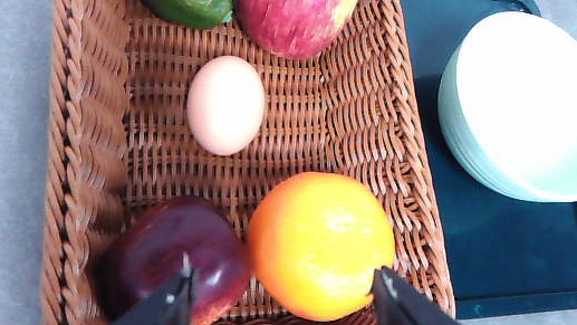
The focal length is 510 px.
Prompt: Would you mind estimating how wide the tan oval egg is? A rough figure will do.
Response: 0.04 m

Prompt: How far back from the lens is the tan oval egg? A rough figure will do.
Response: 0.27 m

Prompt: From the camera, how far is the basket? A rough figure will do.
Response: 0.33 m

